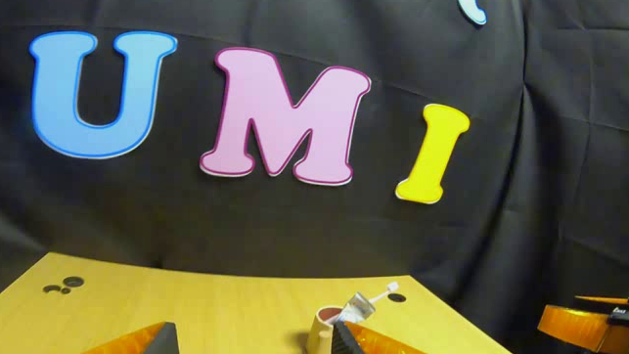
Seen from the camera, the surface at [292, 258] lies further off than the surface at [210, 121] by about 18.6 cm.
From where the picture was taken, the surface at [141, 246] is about 64.2 cm away.
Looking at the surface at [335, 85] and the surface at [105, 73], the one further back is the surface at [335, 85].
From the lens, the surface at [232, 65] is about 56.2 cm away.
